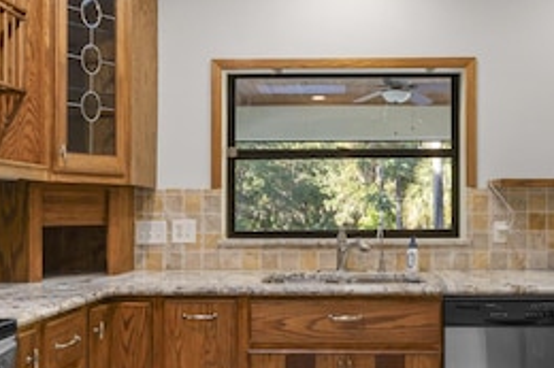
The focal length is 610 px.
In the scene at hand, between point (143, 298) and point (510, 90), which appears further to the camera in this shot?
point (510, 90)

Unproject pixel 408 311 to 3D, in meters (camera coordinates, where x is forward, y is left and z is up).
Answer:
(2.34, -0.52, -0.50)

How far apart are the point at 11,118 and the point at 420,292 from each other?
1717 millimetres

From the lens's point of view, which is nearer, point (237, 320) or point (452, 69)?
point (237, 320)

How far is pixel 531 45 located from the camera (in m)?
2.98

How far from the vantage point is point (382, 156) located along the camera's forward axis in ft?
10.1

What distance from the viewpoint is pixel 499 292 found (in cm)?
228

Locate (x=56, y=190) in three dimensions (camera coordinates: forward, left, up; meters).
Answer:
(2.77, 0.94, -0.03)

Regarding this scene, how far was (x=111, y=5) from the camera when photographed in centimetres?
273

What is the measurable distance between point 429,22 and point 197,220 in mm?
1515

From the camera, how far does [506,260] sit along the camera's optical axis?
2.93 m

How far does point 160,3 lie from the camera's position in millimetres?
3147

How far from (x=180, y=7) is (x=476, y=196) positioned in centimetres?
174

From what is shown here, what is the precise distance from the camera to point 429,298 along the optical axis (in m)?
2.33

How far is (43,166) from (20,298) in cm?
53

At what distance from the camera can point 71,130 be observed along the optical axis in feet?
8.47

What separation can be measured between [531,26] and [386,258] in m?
1.37

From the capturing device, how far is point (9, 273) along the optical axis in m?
2.66

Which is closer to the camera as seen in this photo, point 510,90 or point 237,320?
point 237,320

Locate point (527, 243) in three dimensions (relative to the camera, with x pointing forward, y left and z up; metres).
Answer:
(2.92, -1.25, -0.30)

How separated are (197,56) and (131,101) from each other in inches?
20.4
